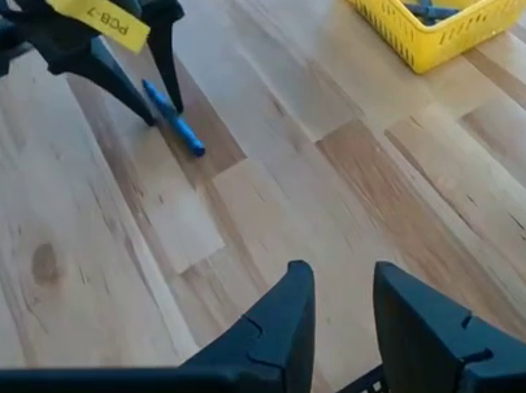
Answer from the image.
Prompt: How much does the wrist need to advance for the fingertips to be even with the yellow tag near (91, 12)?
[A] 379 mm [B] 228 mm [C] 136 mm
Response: C

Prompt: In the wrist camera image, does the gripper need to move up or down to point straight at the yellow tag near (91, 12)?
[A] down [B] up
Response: B

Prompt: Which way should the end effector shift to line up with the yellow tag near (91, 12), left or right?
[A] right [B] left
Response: B

